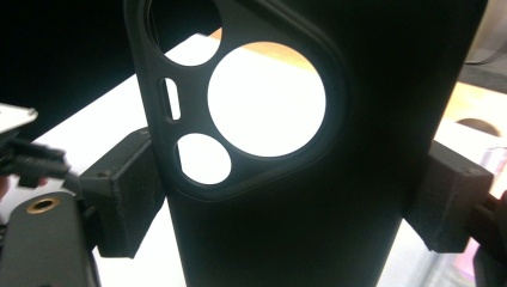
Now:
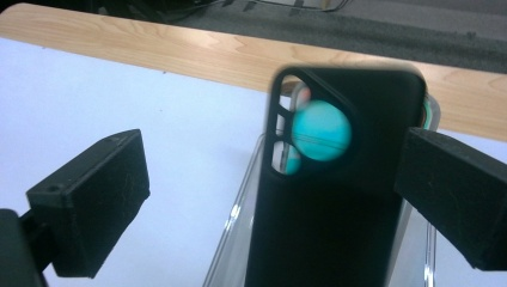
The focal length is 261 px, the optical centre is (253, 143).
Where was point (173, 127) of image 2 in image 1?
hidden
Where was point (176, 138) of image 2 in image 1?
hidden
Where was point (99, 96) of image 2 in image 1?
[300, 95]
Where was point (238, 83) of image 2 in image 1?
hidden
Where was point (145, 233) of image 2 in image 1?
hidden
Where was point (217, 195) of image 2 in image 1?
hidden
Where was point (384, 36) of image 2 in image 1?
out of view
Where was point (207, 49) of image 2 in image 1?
hidden
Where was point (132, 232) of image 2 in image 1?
hidden
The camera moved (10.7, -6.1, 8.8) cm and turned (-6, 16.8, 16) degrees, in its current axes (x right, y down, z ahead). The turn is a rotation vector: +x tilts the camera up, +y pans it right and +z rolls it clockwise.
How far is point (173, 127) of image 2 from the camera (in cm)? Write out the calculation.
Match in image 1: hidden, so can't triangulate
Depth ≈ 26.6 cm
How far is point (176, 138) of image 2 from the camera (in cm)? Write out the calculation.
Match in image 1: hidden, so can't triangulate
Depth ≈ 25.9 cm
